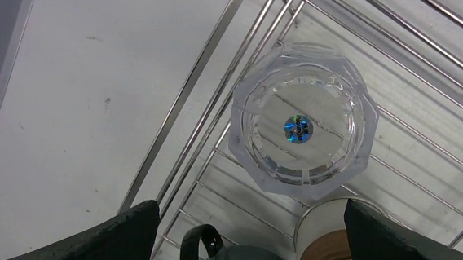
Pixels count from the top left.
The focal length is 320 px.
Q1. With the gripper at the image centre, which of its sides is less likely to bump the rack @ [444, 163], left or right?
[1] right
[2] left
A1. 2

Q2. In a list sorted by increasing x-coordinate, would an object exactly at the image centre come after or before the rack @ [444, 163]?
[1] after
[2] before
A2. 2

